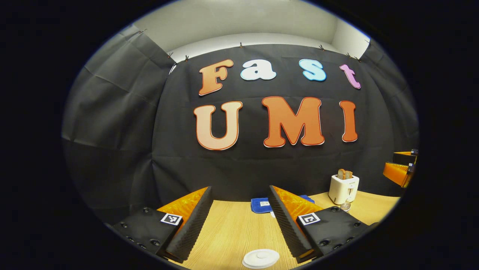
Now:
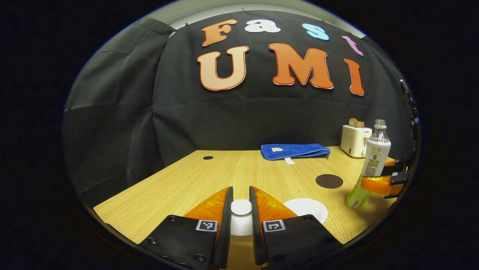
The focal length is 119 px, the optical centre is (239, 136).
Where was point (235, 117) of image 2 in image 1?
[227, 174]
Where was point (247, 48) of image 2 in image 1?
[240, 104]
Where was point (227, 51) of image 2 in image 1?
[222, 106]
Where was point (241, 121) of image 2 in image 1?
[233, 178]
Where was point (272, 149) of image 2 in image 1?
[260, 203]
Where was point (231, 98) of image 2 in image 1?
[224, 158]
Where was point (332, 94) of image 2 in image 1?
[323, 148]
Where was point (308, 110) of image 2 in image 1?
[296, 167]
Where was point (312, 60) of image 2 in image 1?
[305, 115]
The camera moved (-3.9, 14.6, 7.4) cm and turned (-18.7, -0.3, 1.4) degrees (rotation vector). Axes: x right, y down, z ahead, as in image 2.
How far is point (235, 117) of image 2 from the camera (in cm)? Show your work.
In image 1: (227, 174)
Lens distortion: too large to triangulate
Depth ≈ 63.8 cm
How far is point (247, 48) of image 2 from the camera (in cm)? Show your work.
In image 1: (240, 104)
Lens distortion: too large to triangulate
Depth ≈ 49.8 cm
